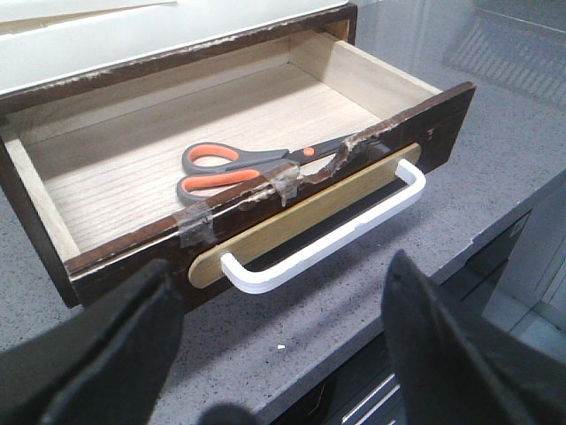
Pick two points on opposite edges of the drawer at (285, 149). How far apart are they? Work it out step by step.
Actual size ≈ 36.2 cm
Edges: (22, 223), (471, 98)
Size in the image = √((471 − 22)² + (223 − 98)²) = 466 px
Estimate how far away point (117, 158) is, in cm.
37.1
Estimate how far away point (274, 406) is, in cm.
34.5
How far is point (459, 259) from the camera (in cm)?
46.1
